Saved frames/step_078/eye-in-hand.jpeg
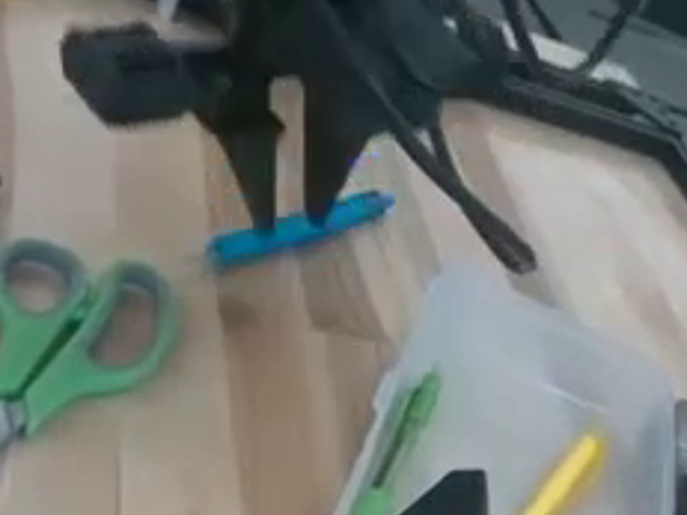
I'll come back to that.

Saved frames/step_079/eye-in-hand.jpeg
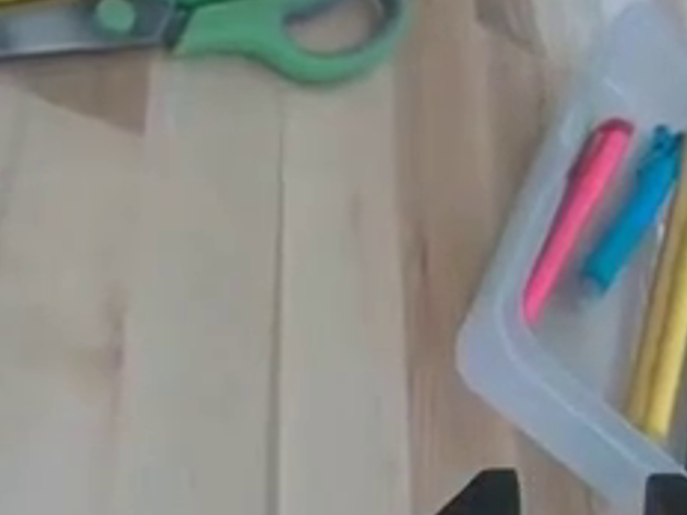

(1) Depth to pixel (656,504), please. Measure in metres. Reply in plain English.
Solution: The camera is 0.096 metres from pixel (656,504).
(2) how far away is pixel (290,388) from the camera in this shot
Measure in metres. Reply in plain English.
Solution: 0.268 metres.
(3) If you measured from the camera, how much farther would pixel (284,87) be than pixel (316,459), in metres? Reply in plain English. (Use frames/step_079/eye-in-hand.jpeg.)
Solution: 0.054 metres more distance.
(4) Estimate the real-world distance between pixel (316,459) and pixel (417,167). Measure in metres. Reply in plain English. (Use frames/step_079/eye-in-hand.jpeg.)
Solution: About 0.119 metres apart.
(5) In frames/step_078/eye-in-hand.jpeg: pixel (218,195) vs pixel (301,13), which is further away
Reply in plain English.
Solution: Probably pixel (218,195).
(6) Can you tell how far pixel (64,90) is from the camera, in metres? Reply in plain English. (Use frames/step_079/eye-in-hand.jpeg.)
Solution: Approximately 0.269 metres.
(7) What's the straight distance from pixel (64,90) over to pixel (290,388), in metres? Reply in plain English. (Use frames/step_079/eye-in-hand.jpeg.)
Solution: Just about 0.097 metres.
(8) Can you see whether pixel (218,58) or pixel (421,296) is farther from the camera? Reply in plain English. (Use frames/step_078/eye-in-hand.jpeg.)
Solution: Pixel (421,296) is more distant.
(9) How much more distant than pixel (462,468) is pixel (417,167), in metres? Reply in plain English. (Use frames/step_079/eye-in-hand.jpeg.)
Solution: Depth difference is 0.047 metres.
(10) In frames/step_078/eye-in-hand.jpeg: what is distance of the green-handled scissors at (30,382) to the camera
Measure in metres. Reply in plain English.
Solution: 0.366 metres from the camera.
